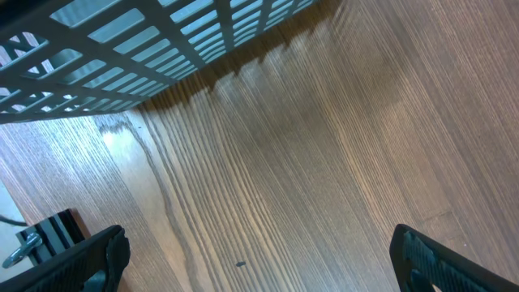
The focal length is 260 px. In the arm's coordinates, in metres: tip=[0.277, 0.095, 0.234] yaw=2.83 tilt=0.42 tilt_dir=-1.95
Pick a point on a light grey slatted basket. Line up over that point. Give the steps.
Light grey slatted basket: pixel (96, 53)
Spot straight below the gripper: (254, 166)
Gap right in the picture ≈ -0.085 m
Gap up in the picture ≈ 0.081 m
Picture right, in the arm's axes = (cos(yaw), sin(yaw)) = (cos(2.83), sin(2.83)) = (-0.952, 0.307)
Picture up, in the arm's axes = (-sin(yaw), cos(yaw)) = (-0.307, -0.952)
Move = gap right × picture right + gap up × picture up = -0.085 × (-0.952, 0.307) + 0.081 × (-0.307, -0.952) = (0.056, -0.103) m
Target = tip + move = (0.277, 0.095) + (0.056, -0.103) = (0.333, -0.008) m
Length of the move = √(0.056² + (-0.103)²) = 0.117 m
Lined up before moving (within 0.02 m)? 0.117 ≥ 0.02, so no
